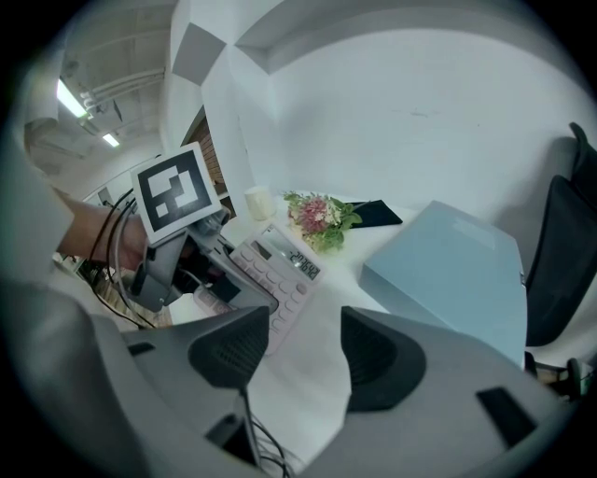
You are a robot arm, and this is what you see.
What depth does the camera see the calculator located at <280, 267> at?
The calculator located at <280, 267> sits about 154 mm away.

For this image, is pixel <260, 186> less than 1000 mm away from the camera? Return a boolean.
true

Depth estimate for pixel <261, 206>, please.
The depth is 424 mm.

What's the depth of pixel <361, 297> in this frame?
195 mm or so.

